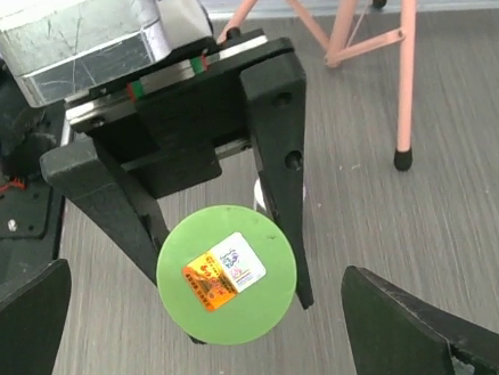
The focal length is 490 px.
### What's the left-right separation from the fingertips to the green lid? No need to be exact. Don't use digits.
Right by nine millimetres.

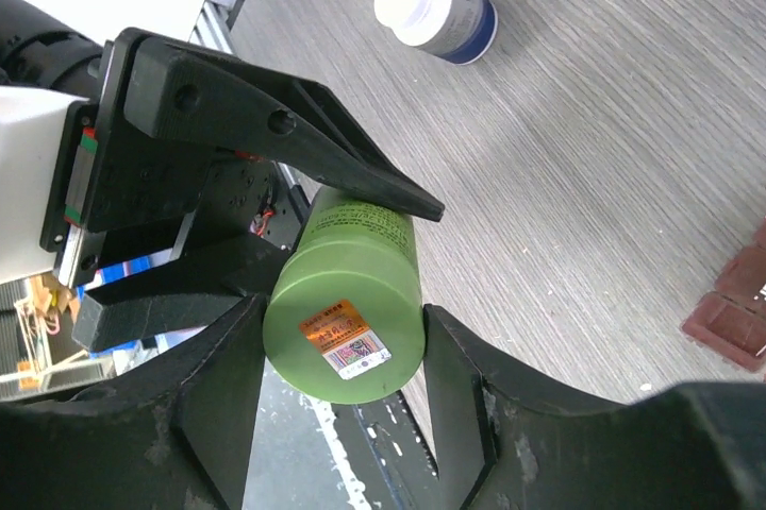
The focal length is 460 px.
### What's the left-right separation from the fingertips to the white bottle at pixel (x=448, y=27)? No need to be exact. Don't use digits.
Right by sixty-six millimetres.

